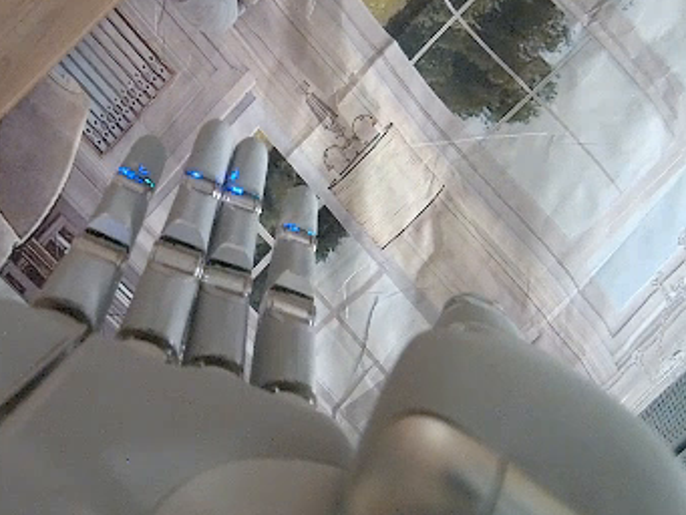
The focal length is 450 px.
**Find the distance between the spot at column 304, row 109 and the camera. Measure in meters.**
0.595 meters

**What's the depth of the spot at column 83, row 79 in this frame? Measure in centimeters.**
51.0 centimeters

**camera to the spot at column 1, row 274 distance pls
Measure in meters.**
0.493 meters

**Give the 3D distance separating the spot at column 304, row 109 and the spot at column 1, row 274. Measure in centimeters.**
44.6 centimeters

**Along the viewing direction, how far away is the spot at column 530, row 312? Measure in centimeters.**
65.5 centimeters

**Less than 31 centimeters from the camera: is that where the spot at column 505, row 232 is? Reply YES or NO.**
NO

